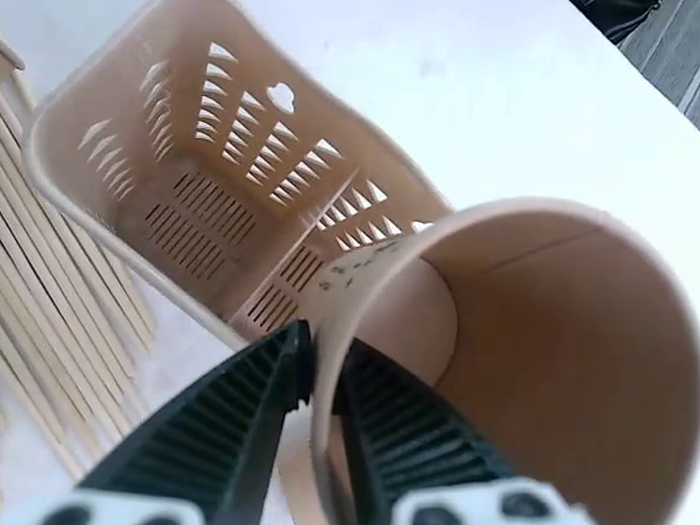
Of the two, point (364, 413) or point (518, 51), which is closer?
point (364, 413)

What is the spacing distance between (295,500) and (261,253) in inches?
5.40

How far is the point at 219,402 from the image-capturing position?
0.10m

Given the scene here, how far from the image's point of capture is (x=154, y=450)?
8.9 centimetres

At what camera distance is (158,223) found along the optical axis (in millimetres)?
293

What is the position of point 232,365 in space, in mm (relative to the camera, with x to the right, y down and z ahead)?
(-23, 20, 110)

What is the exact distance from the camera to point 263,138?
238mm

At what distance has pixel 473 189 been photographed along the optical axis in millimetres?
363

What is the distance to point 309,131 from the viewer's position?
21.2 centimetres

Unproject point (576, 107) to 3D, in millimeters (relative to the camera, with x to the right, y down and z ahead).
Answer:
(156, -107, 390)

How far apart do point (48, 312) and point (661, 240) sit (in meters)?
0.40

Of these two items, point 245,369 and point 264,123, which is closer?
point 245,369

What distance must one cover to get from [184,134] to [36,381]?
14.4 centimetres

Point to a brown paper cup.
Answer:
(562,356)

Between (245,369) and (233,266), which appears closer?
(245,369)

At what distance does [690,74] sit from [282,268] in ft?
4.52

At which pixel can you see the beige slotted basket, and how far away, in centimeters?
(215, 171), 29.9 centimeters

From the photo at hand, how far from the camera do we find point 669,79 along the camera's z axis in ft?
4.26

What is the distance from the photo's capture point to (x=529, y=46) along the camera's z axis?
380 millimetres
